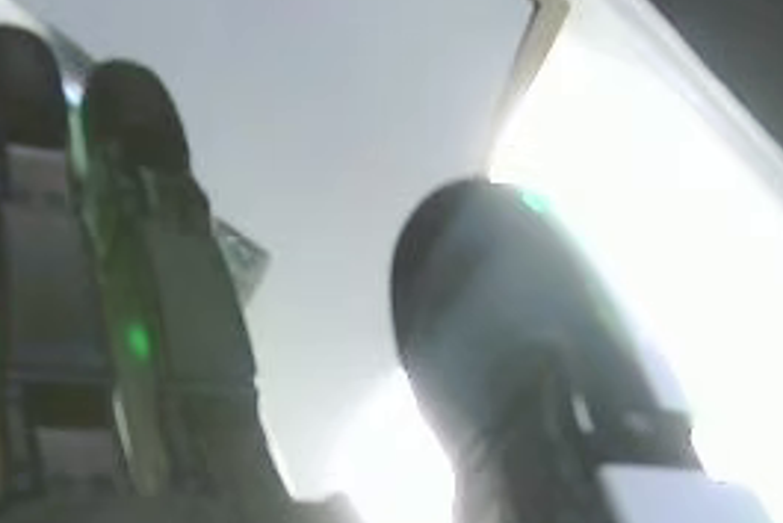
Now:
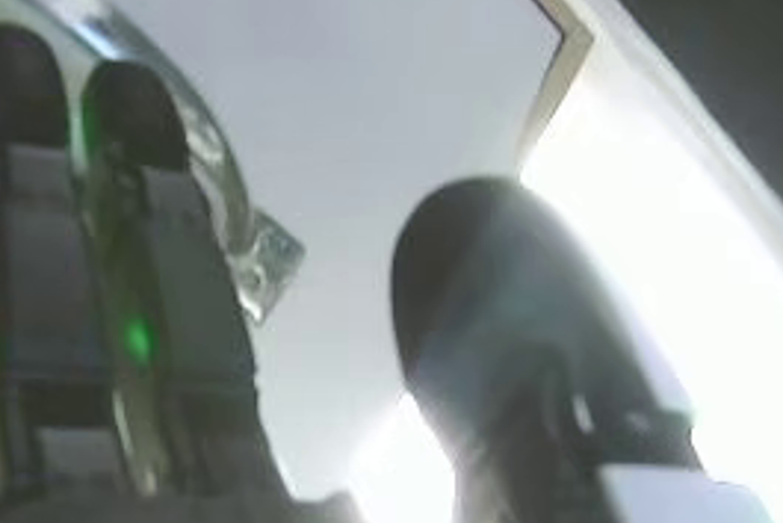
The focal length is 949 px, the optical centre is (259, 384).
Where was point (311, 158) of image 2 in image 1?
[276, 157]
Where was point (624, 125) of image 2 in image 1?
[616, 81]
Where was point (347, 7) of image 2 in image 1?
out of view
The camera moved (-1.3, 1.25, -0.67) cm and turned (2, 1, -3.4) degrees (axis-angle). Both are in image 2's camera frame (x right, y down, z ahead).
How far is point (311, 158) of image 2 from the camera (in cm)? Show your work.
Same point in image 1: (276, 157)
Lens distortion: small
With the camera's turn undone = (276, 157) rotated by (-2, -1, 3.4) degrees = (272, 193)
Parallax in x = 272 - 311 = -39 px
Pixels from centre = 272 - 259 = 13 px
Depth = (focal length × move right - pixels from centre × move ahead) / parallax = (949 × (-1.3) - 13 × (-0.67)) / (-39) = (-1233.7 - (-8.71)) / (-39) = -1224.99 / (-39) = 31.4 cm
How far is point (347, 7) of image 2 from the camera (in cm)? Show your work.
Same point in image 1: out of view, so can't triangulate
Depth ≈ 32.9 cm
